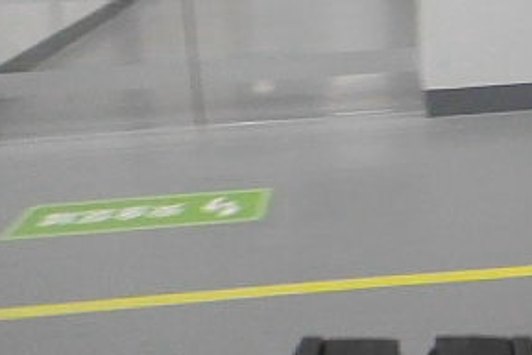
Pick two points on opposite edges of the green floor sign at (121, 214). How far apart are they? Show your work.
Real span ≈ 74.6 cm
Opposite edges: (16, 222), (266, 203)
Span in the image = √((266 - 16)² + (222 - 203)²) = 251 px
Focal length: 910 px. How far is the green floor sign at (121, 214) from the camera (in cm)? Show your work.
Depth = focal length × real span / span in the image = 910 × 74.6 / 251 = 270.5 cm
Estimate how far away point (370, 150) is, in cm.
319.5
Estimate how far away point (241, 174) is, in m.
3.01
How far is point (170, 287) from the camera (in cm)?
224.7
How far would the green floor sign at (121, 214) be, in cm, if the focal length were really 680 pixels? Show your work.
Depth = focal length × real span / span in the image = 680 × 74.6 / 251 = 202.1 cm
